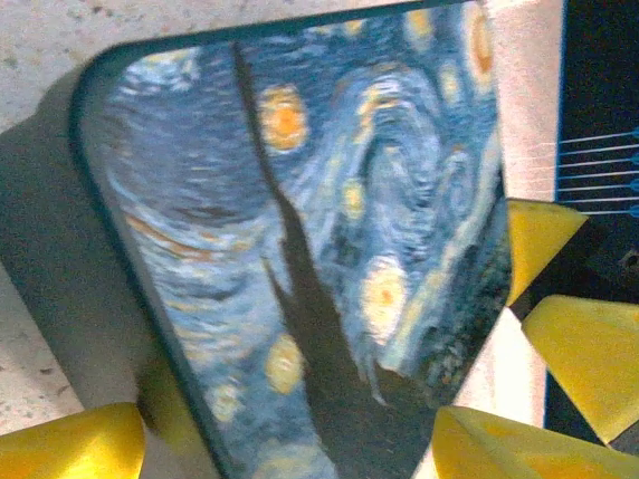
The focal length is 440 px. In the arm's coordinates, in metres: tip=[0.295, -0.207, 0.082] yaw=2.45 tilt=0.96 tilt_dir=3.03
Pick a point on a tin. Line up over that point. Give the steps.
Tin: at (304, 223)
Where the gripper would land: (287, 427)
Offset right in the picture: about -0.002 m
Offset up in the picture: about 0.043 m
Picture right, in the arm's axes = (cos(yaw), sin(yaw)) = (cos(2.45), sin(2.45)) = (-0.770, 0.638)
Picture up, in the arm's axes = (-sin(yaw), cos(yaw)) = (-0.638, -0.770)
Move = offset right * picture right + offset up * picture up = -0.002 * (-0.770, 0.638) + 0.043 * (-0.638, -0.770) = (-0.026, -0.034) m
New position = tip + move = (0.295, -0.207) + (-0.026, -0.034) = (0.269, -0.241) m
Length of the move = sqrt((-0.026)^2 + (-0.034)^2) = 0.043 m
Lined up already (within 0.02 m)? 0.043 >= 0.02, so no
